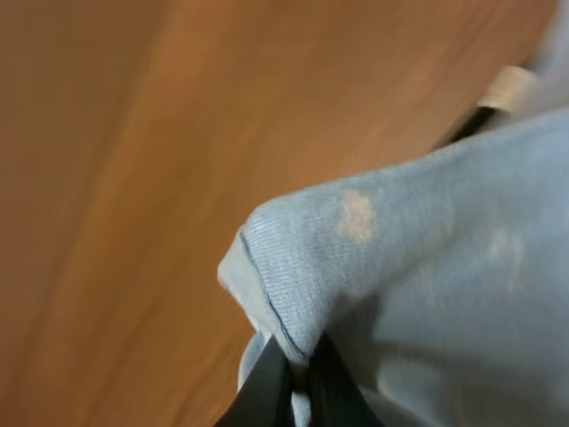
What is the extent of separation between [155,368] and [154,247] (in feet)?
0.411

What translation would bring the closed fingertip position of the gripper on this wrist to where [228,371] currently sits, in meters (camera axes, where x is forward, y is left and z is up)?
(0.243, 0.052, -0.104)

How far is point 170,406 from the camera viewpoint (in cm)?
38.9

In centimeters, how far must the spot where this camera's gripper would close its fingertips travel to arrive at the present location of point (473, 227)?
12.4

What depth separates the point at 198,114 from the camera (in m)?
0.347

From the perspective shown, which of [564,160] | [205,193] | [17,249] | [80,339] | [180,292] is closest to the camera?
[564,160]

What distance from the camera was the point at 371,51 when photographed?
0.247 m

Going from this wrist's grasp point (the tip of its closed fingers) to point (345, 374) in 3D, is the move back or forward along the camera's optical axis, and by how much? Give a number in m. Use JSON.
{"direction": "back", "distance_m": 0.026}

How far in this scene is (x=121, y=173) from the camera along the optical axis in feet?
1.381

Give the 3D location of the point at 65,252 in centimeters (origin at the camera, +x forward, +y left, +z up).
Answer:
(50.1, 27.9, -4.9)

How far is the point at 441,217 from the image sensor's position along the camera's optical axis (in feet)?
0.573

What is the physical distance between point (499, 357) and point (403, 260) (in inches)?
2.93

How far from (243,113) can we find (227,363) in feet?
0.705

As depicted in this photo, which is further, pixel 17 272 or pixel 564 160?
pixel 17 272

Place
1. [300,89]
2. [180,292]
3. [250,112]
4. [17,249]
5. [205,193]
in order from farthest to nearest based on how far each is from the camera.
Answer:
[17,249] → [180,292] → [205,193] → [250,112] → [300,89]

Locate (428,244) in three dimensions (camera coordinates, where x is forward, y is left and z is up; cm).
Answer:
(17.2, -6.6, -1.4)

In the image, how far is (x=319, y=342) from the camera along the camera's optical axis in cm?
8.4

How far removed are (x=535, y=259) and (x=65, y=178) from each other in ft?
1.459

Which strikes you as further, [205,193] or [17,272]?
[17,272]

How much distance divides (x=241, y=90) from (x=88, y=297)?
0.327m

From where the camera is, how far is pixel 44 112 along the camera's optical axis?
366 mm

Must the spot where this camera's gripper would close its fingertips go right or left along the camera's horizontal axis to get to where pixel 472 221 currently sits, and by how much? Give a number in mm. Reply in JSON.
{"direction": "right", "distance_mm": 86}

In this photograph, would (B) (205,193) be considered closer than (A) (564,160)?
No

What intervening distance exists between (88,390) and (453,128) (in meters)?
0.509

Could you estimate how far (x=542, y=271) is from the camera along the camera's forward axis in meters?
0.179

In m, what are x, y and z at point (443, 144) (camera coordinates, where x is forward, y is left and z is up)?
(0.223, -0.094, 0.041)

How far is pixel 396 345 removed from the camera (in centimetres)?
17.4
